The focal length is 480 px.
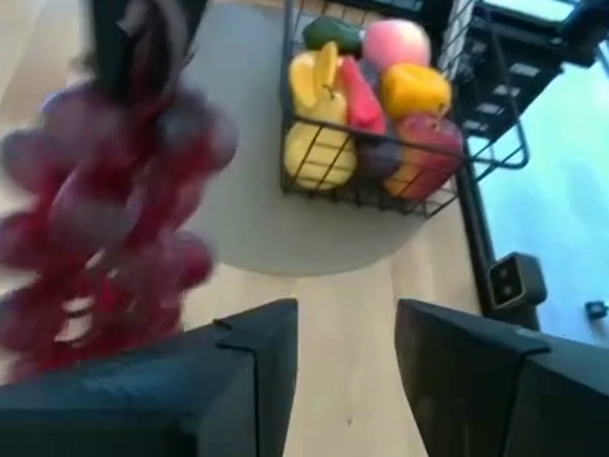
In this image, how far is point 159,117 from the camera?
10.3 cm

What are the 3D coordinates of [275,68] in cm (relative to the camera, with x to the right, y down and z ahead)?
(-3.6, -19.2, 57.8)

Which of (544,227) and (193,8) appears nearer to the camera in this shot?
(193,8)

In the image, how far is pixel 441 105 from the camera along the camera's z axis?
0.492 meters

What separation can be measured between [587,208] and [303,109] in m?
1.813

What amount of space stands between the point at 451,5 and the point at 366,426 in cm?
57.0

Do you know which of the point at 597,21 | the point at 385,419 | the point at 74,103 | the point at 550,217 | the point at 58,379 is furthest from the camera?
the point at 550,217

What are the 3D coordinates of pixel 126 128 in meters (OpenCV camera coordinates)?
(-0.037, -0.021, 0.099)

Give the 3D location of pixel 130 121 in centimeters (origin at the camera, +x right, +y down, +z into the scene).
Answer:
(-3.6, -2.2, 10.0)

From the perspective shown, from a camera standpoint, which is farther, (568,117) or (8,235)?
(568,117)

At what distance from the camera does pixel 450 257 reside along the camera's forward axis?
0.501 metres

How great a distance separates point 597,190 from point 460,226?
1772 millimetres

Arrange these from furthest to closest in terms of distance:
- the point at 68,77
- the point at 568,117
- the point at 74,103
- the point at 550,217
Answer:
the point at 568,117
the point at 550,217
the point at 68,77
the point at 74,103

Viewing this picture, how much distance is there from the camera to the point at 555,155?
6.564ft

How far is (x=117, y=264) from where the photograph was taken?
0.109 m

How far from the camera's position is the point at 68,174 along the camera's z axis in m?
0.099

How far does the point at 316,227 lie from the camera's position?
0.468 metres

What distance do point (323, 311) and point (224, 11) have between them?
0.416m

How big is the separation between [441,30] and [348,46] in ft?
0.715

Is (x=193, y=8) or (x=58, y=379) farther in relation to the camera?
(x=193, y=8)

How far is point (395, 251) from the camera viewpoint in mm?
483

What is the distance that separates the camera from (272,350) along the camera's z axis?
0.248 feet
